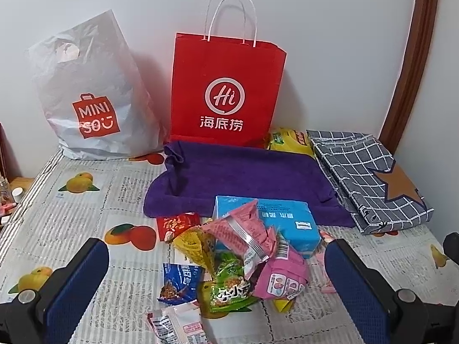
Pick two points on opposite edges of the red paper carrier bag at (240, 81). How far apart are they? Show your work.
Real size ≈ 22.6 cm
Opposite edges: (172, 76), (279, 85)
Size in the image = √((279 − 172)² + (85 − 76)²) = 107 px
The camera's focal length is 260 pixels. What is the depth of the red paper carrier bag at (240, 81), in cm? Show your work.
Distance from the camera = focal length × real size / size in the image = 260 × 22.6 / 107 = 54.9 cm
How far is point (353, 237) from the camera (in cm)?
42.8
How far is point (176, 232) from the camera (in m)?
0.380
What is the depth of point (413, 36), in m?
0.545
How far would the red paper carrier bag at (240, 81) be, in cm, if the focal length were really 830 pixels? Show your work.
Distance from the camera = focal length × real size / size in the image = 830 × 22.6 / 107 = 175.3 cm
